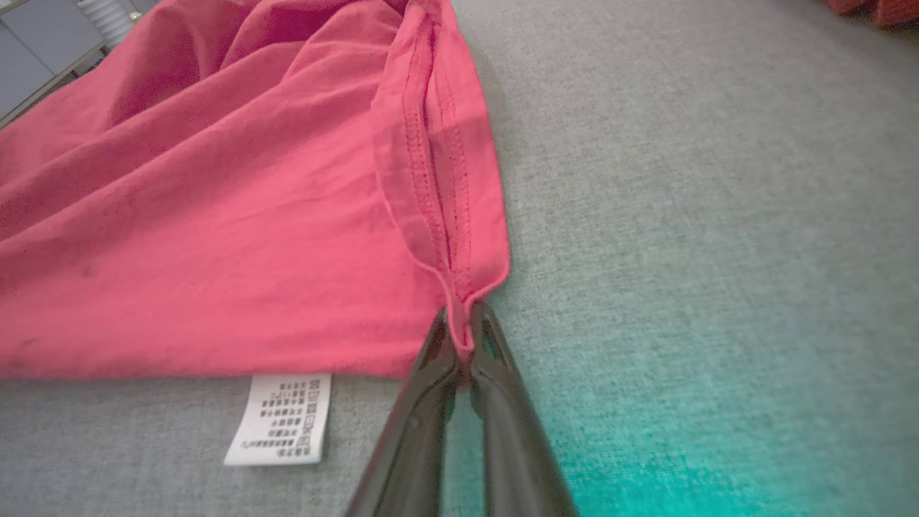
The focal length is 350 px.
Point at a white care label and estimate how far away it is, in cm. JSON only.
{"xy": [276, 416], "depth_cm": 9.7}
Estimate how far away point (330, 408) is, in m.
0.096
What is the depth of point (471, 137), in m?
0.123
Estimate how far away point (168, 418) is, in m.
0.105
